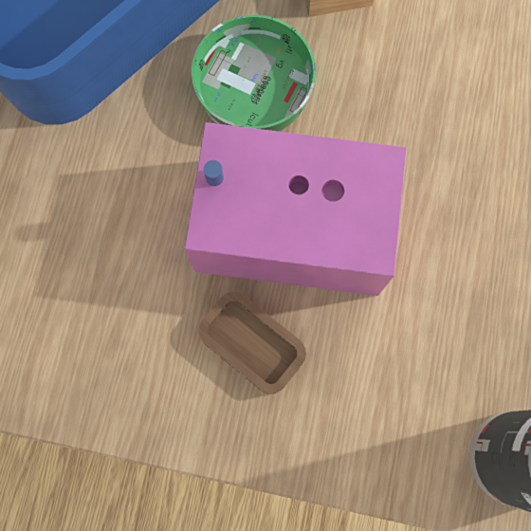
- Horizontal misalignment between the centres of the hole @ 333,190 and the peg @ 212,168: 0.08 m
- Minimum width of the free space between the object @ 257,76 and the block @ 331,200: 0.02 m
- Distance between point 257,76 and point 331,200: 0.15 m
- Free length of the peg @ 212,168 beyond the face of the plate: 0.02 m
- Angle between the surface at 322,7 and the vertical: 0°
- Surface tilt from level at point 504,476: 90°
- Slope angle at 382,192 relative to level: 0°
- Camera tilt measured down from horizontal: 77°
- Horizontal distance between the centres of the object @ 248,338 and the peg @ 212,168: 0.11 m
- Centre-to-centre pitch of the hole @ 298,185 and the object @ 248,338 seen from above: 0.11 m
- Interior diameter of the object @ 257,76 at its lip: 0.09 m
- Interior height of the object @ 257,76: 0.02 m
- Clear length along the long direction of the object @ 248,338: 0.07 m
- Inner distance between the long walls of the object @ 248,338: 0.03 m
